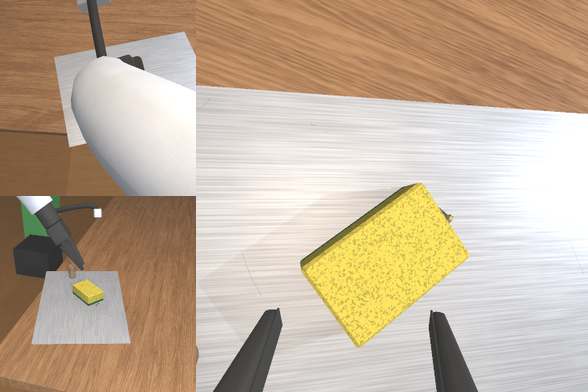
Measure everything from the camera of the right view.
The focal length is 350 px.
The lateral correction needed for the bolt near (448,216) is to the right.
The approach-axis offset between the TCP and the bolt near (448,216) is 4.2 inches.
